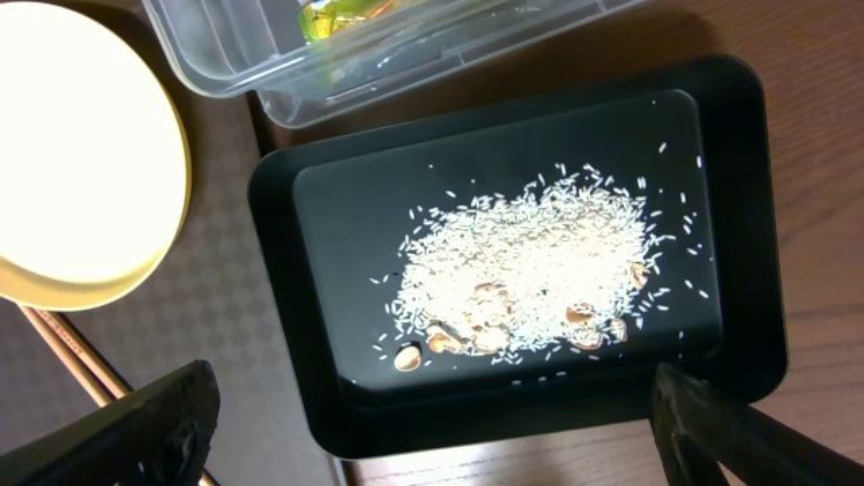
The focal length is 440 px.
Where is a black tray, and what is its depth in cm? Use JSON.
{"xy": [382, 411], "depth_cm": 29.4}
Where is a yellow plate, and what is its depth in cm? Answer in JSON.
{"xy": [95, 149], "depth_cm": 27.9}
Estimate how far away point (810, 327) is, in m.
0.268
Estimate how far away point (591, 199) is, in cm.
26.2
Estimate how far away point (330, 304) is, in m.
0.286
